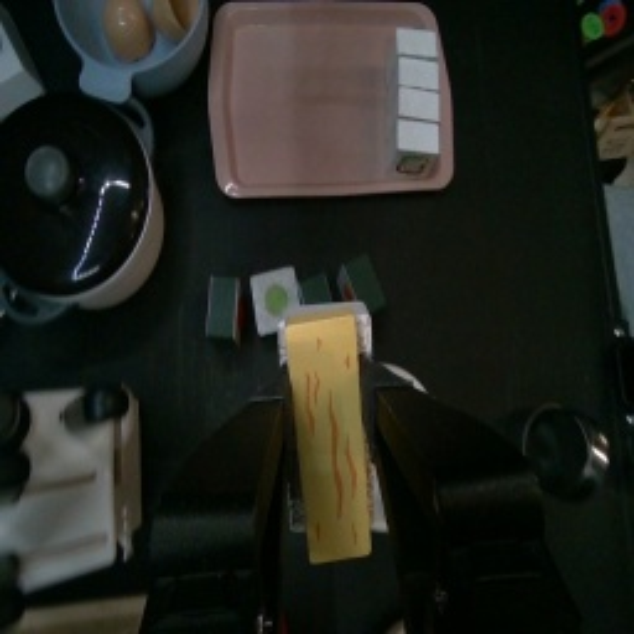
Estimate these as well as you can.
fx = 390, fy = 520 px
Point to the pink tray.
(323,97)

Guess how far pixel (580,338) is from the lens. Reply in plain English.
Estimated at 0.420 m.

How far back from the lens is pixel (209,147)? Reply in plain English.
About 0.410 m.

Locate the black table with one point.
(508,273)

